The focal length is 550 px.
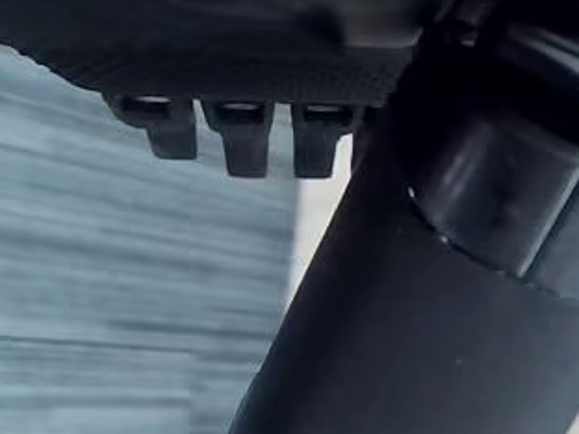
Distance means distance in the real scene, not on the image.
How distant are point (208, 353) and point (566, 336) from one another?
2.103ft

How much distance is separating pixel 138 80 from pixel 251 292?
0.628 meters

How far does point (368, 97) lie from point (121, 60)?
0.035m

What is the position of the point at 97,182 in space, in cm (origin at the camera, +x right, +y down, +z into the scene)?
(-20.6, -3.5, 62.7)

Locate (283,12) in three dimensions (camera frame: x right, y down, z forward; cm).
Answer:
(0.0, -1.8, 5.1)

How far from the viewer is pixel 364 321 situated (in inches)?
1.97

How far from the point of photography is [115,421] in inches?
23.58

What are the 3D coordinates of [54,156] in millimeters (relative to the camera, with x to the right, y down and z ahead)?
(-243, -60, 611)

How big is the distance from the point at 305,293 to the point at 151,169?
0.623 metres

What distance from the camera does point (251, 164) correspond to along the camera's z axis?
6.31 inches

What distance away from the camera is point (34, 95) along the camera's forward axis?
0.611 meters

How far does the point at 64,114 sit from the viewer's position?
622mm

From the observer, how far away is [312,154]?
0.470 ft

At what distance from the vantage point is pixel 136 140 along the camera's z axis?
2.143ft

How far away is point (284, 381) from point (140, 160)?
625mm

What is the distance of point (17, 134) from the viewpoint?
0.597m

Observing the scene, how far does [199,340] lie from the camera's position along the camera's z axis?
2.149 ft

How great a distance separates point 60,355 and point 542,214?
61.5 cm
